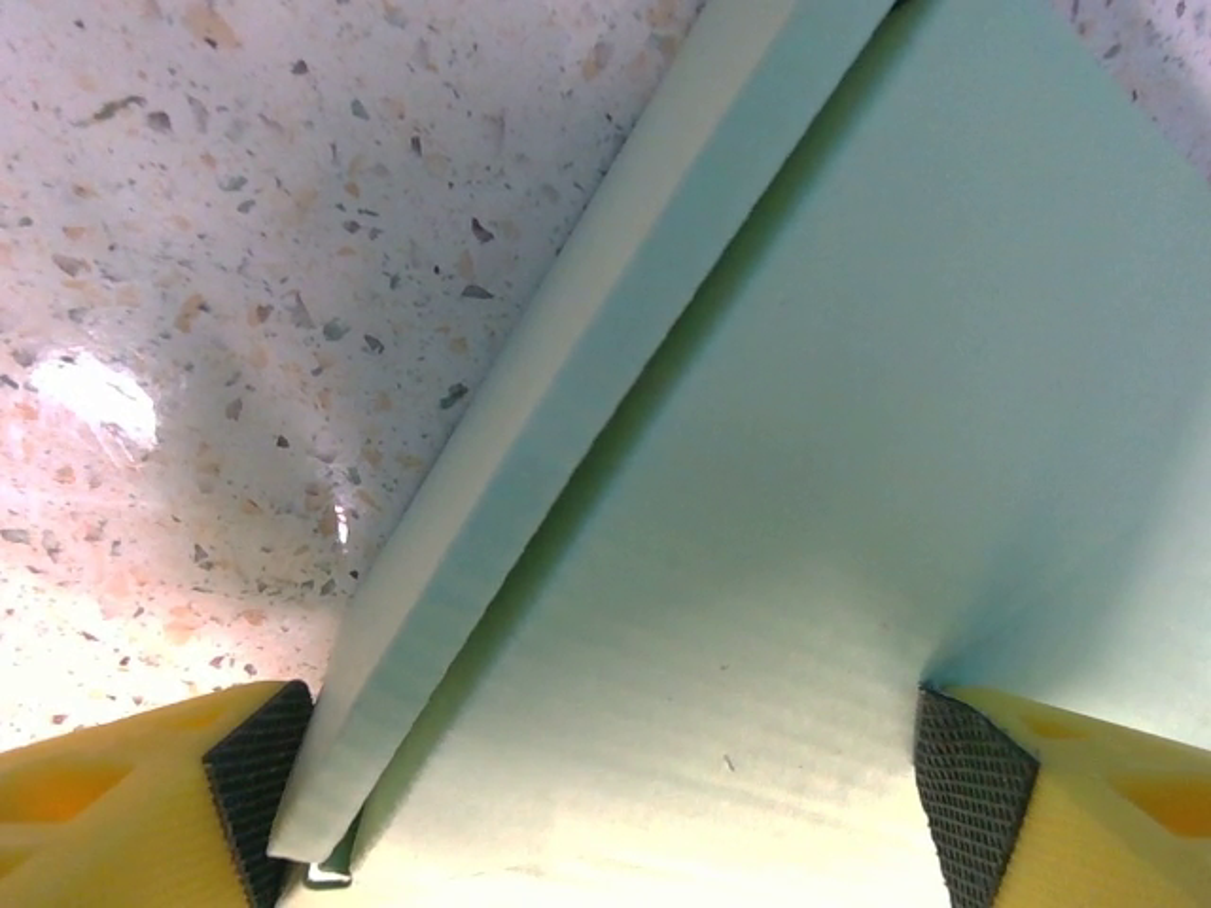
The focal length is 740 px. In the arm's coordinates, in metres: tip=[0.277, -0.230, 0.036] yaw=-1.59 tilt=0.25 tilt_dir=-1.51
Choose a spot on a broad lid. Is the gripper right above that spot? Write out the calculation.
Broad lid: at (852, 473)
Going straight down, the gripper lands at: (615, 723)
Offset right in the picture ≈ 0.024 m
Offset up in the picture ≈ 0.035 m
Picture right, in the arm's axes = (cos(yaw), sin(yaw)) = (cos(-1.59), sin(-1.59)) = (-0.019, -1.000)
Picture up, in the arm's axes = (-sin(yaw), cos(yaw)) = (1.000, -0.019)
Move = offset right × picture right + offset up × picture up = 0.024 × (-0.019, -1.000) + 0.035 × (1.000, -0.019) = (0.035, -0.025) m
Goal = tip + move = (0.277, -0.230) + (0.035, -0.025) = (0.312, -0.255) m
Distance to move = √(0.035² + (-0.025)²) = 0.043 m
Lined up (within 0.02 m)? 0.043 ≥ 0.02, so no
